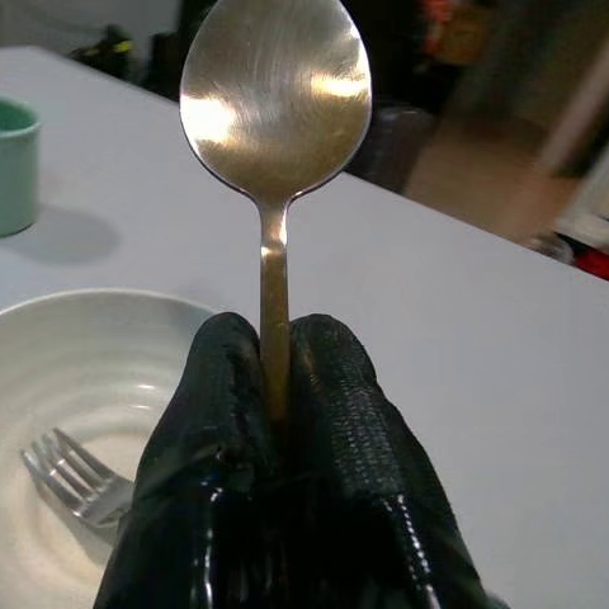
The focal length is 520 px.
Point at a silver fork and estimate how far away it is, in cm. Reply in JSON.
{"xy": [79, 478], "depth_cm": 21.5}
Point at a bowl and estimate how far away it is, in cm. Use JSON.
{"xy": [86, 362], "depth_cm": 24.1}
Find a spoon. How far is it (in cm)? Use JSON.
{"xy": [275, 76], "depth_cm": 11.6}
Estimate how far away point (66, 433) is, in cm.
22.9
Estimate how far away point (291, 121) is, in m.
0.12
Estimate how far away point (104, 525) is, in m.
0.20
